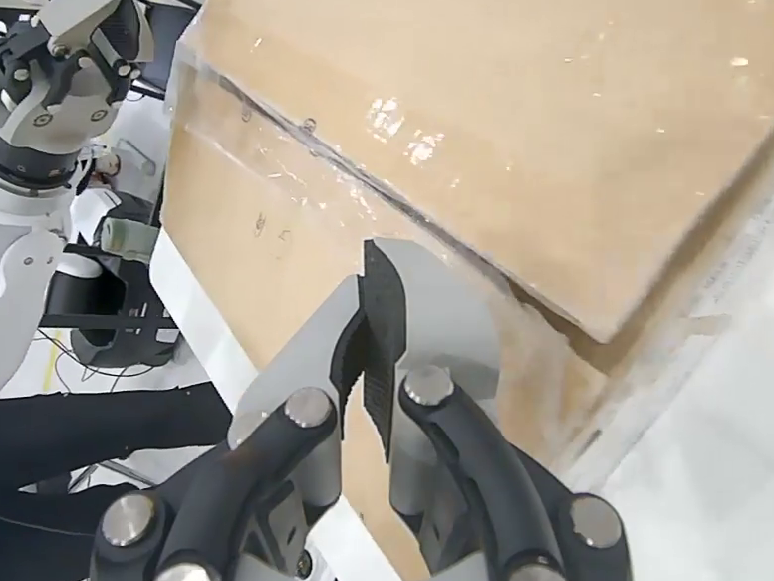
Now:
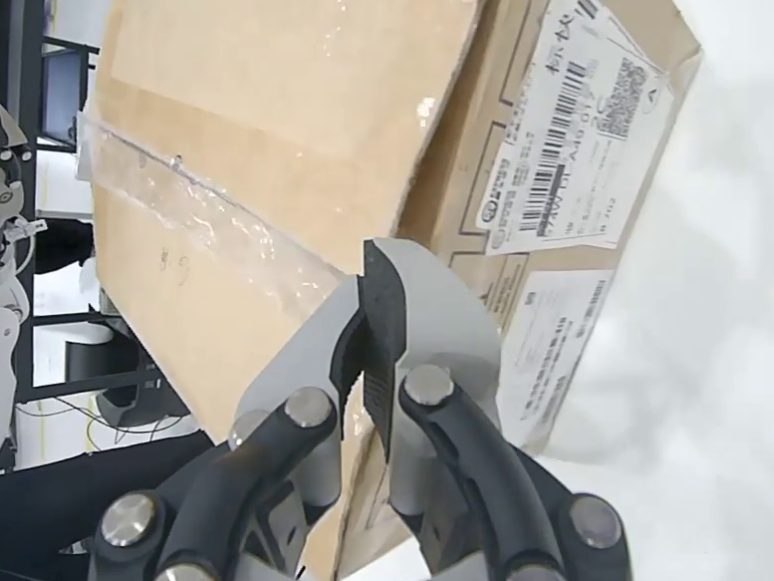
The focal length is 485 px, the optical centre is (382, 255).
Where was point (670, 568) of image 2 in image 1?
out of view
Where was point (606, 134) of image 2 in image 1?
out of view
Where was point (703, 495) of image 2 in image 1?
[764, 575]
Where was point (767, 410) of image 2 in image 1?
out of view
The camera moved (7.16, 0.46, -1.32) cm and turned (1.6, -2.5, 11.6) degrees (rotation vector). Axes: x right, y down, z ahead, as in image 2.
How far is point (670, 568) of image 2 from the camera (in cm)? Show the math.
Match in image 1: out of view, so can't triangulate
Estimated depth ≈ 23.9 cm
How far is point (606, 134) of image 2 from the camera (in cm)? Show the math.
Match in image 1: out of view, so can't triangulate
Estimated depth ≈ 18.6 cm
